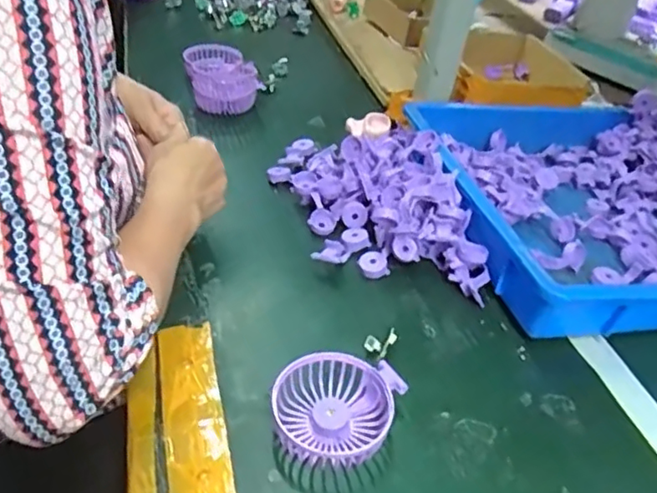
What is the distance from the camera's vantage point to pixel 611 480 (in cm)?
44.0

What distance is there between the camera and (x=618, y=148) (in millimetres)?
778

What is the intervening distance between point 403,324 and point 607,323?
186mm

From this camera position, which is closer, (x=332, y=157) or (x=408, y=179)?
(x=408, y=179)

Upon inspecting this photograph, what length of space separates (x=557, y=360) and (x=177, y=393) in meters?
0.335

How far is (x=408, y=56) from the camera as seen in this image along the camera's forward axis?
40.12 inches

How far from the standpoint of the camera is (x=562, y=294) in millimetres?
505

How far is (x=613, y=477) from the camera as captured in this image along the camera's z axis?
1.454 feet

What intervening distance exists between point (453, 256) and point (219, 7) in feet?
2.635

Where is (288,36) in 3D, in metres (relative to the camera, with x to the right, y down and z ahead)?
(-0.074, -0.391, 1.091)

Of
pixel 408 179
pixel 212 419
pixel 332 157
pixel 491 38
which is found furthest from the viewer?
pixel 491 38

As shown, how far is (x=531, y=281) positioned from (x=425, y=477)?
0.197 metres

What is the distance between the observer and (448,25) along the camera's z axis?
75.6 centimetres

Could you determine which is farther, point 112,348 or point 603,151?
point 603,151

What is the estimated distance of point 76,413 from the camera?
356mm

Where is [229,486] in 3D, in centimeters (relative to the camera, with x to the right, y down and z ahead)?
(-6.9, 16.8, 40.9)

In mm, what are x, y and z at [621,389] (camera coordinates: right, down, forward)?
(261, 128, 522)

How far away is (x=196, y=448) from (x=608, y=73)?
3.209 ft

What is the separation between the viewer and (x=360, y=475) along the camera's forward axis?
0.426m

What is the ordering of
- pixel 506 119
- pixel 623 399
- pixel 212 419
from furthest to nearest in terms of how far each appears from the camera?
1. pixel 506 119
2. pixel 623 399
3. pixel 212 419

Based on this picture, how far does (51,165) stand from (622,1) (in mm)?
1054

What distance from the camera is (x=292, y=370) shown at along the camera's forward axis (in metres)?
0.461

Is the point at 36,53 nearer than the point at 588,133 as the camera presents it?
Yes
